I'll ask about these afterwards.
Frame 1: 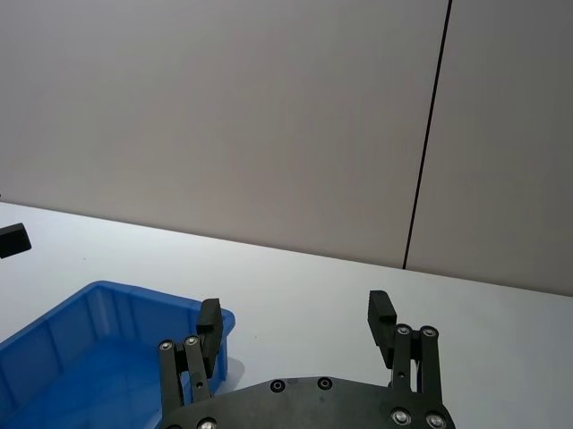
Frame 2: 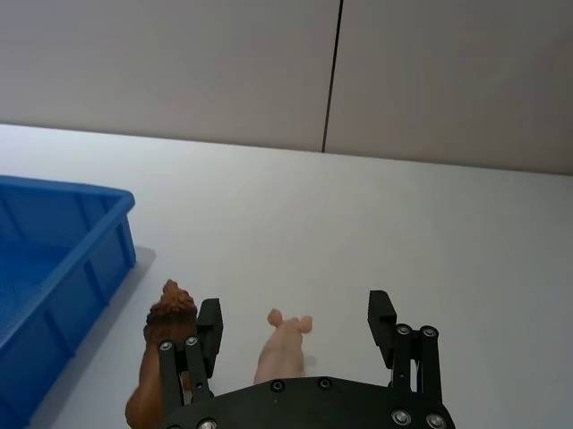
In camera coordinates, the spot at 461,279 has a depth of 34.4 cm.
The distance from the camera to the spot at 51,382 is 23.3 cm.
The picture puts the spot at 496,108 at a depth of 49.3 cm.
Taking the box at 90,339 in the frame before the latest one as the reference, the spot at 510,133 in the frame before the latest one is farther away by 6.6 cm.
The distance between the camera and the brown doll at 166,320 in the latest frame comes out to 20.8 cm.
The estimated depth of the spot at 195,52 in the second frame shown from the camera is 48.5 cm.
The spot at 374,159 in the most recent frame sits 53.5 cm from the camera.
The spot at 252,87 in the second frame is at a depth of 51.0 cm.
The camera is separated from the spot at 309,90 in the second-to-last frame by 50.9 cm.
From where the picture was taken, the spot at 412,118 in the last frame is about 51.5 cm away.
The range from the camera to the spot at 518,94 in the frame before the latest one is 43.6 cm.
